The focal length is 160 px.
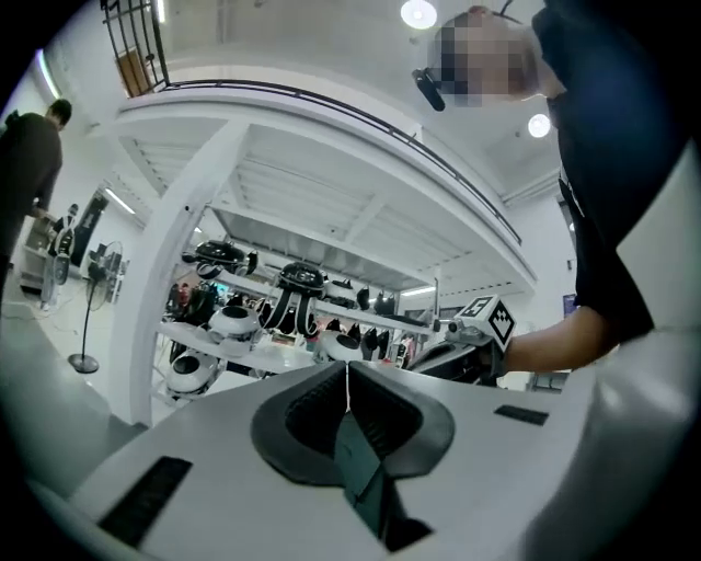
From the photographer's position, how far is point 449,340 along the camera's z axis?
0.811 ft

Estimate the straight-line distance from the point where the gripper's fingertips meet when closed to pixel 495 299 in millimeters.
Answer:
228

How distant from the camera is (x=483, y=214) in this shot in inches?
66.00

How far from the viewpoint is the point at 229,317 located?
883 mm

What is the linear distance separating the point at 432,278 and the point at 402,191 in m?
0.903

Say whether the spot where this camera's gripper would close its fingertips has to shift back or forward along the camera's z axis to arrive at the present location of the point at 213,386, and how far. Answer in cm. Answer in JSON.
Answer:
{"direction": "forward", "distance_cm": 27.7}

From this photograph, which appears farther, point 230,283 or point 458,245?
point 458,245

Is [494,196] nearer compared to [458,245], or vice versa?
[458,245]

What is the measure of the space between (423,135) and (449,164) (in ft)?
3.580

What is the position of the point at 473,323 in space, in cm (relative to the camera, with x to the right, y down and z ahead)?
(19.0, 6.5, 21.2)

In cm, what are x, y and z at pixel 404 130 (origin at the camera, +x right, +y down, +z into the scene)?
(129.6, -344.2, 291.7)

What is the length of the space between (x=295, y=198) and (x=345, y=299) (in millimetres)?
1944

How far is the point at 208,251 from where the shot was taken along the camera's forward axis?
88.8cm

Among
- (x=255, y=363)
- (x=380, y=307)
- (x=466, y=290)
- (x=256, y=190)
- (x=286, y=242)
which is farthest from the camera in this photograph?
(x=466, y=290)

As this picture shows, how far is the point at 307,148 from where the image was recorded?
122.7 cm

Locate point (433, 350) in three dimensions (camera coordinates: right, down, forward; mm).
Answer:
(136, 111, 238)

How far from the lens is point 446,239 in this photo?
2333mm

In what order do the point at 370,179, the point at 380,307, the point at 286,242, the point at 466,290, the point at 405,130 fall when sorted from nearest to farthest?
the point at 286,242 < the point at 370,179 < the point at 380,307 < the point at 405,130 < the point at 466,290

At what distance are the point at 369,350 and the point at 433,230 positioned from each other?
1878 mm

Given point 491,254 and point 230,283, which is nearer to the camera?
point 230,283

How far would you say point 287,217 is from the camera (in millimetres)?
2812

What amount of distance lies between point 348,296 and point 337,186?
1.476 m

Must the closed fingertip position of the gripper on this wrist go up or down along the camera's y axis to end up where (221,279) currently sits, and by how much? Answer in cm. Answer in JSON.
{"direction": "up", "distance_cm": 5.9}

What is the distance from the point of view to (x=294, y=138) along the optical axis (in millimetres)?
1127

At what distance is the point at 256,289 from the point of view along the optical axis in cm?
88.6

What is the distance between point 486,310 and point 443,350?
0.298 ft

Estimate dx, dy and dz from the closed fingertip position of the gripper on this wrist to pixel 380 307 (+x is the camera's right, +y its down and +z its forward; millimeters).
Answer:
(360, 248, 1736)
